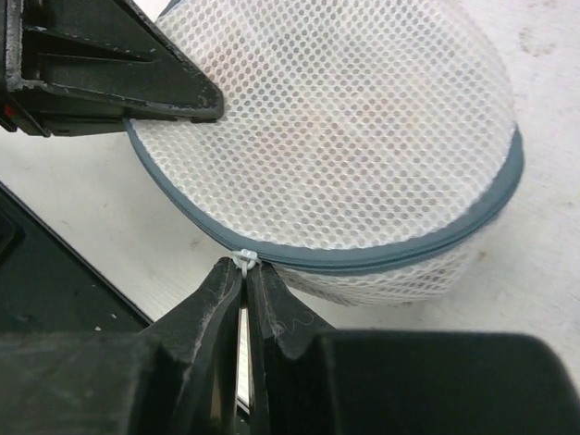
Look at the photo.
1. Tell me the distance between the camera and the surface at (x=67, y=400).
(A) 2.9cm (B) 6.1cm
A
2. Where along the depth axis is the surface at (x=351, y=313), counting from the camera?
(A) 46.0cm (B) 25.0cm (C) 155.5cm (D) 84.6cm
B
3. Find the depth of the surface at (x=30, y=215).
(A) 32.1cm (B) 61.8cm
A
4. Please give distance of the surface at (x=67, y=400) from the surface at (x=351, y=313).
(A) 35.8cm (B) 55.4cm (C) 23.2cm
C
5. Estimate the distance between the camera and the surface at (x=567, y=110).
(A) 26.7cm (B) 52.7cm
A
6. How far is the surface at (x=173, y=166) from where the picture was taken?
(A) 23.3cm (B) 35.2cm (C) 10.2cm (D) 15.4cm
D
7. Camera-wise, the surface at (x=204, y=49) or the surface at (x=391, y=155), which is closer?
(A) the surface at (x=391, y=155) (B) the surface at (x=204, y=49)
A
